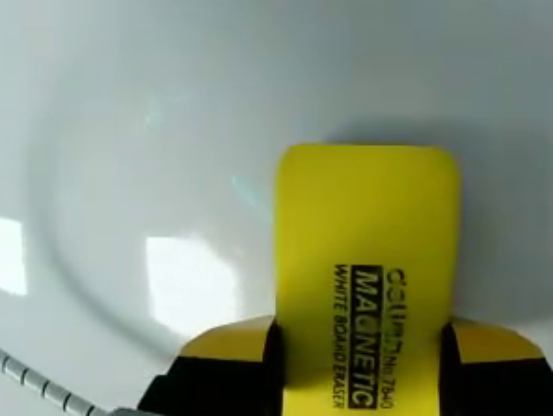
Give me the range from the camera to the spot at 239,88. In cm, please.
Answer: 13.5 centimetres
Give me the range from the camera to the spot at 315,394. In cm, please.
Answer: 10.0 centimetres
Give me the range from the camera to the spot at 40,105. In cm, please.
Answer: 16.1 centimetres
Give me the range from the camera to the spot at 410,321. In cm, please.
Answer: 9.3 centimetres
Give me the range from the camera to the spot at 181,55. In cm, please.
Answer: 14.0 centimetres
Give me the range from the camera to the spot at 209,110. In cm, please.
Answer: 13.8 centimetres
